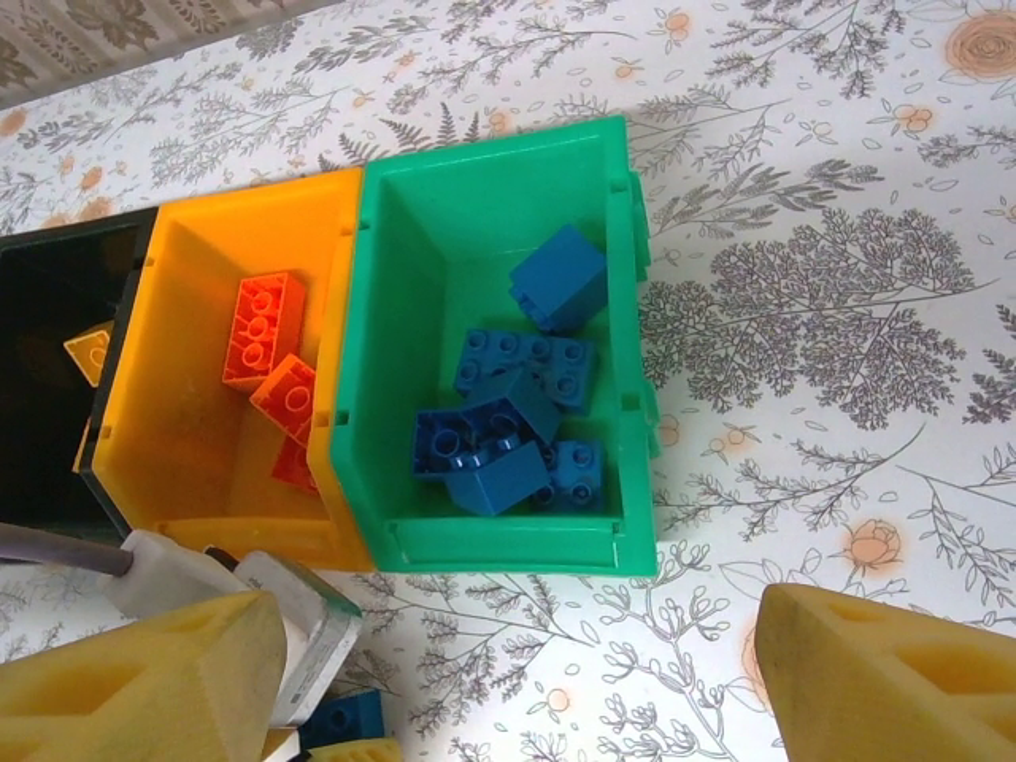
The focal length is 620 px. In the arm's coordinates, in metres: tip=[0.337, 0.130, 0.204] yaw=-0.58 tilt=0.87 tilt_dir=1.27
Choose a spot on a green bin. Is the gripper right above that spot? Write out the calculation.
Green bin: at (453, 215)
Going straight down, the gripper lands at: (655, 623)
Offset right in the picture ≈ -0.074 m
Offset up in the picture ≈ 0.187 m
Picture right, in the arm's axes = (cos(yaw), sin(yaw)) = (cos(-0.58), sin(-0.58)) = (0.836, -0.548)
Picture up, in the arm's axes = (-sin(yaw), cos(yaw)) = (0.548, 0.836)
Move = offset right * picture right + offset up * picture up = -0.074 * (0.836, -0.548) + 0.187 * (0.548, 0.836) = (0.041, 0.197) m
Target = tip + move = (0.337, 0.130) + (0.041, 0.197) = (0.378, 0.327) m
Length of the move = sqrt(0.041^2 + 0.197^2) = 0.201 m
Lined up (within 0.02 m)? 0.201 >= 0.02, so no
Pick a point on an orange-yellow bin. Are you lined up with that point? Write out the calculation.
Orange-yellow bin: at (184, 451)
Going straight down, the gripper lands at: (655, 623)
Offset right in the picture ≈ -0.221 m
Offset up in the picture ≈ 0.084 m
Picture right, in the arm's axes = (cos(yaw), sin(yaw)) = (cos(-0.58), sin(-0.58)) = (0.836, -0.548)
Picture up, in the arm's axes = (-sin(yaw), cos(yaw)) = (0.548, 0.836)
Move = offset right * picture right + offset up * picture up = -0.221 * (0.836, -0.548) + 0.084 * (0.548, 0.836) = (-0.139, 0.191) m
Target = tip + move = (0.337, 0.130) + (-0.139, 0.191) = (0.198, 0.321) m
Length of the move = sqrt((-0.139)^2 + 0.191^2) = 0.236 m
Lined up (within 0.02 m)? 0.236 >= 0.02, so no
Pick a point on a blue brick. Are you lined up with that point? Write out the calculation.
Blue brick: at (559, 286)
Going straight down, the gripper lands at: (655, 623)
Offset right in the picture ≈ -0.025 m
Offset up in the picture ≈ 0.145 m
Picture right, in the arm's axes = (cos(yaw), sin(yaw)) = (cos(-0.58), sin(-0.58)) = (0.836, -0.548)
Picture up, in the arm's axes = (-sin(yaw), cos(yaw)) = (0.548, 0.836)
Move = offset right * picture right + offset up * picture up = -0.025 * (0.836, -0.548) + 0.145 * (0.548, 0.836) = (0.059, 0.135) m
Target = tip + move = (0.337, 0.130) + (0.059, 0.135) = (0.396, 0.265) m
Length of the move = sqrt(0.059^2 + 0.135^2) = 0.147 m
Lined up (within 0.02 m)? 0.147 >= 0.02, so no
